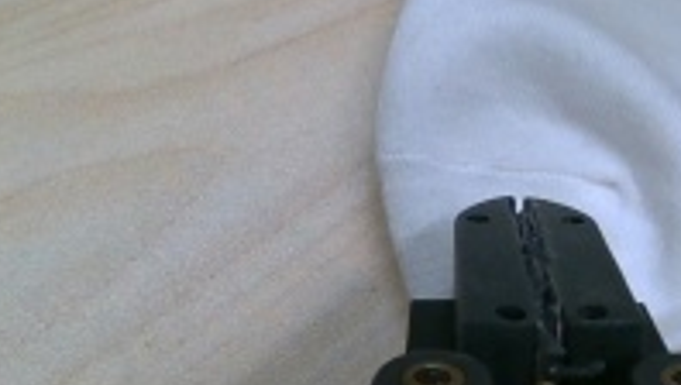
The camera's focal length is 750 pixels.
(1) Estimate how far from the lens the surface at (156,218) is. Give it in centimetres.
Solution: 11.6
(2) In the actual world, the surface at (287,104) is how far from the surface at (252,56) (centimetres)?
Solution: 1.1
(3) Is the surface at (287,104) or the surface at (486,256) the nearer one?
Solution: surface at (486,256)
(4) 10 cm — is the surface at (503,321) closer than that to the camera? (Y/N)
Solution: Y
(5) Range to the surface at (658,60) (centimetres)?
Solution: 11.6
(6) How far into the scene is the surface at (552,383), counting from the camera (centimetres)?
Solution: 7.1
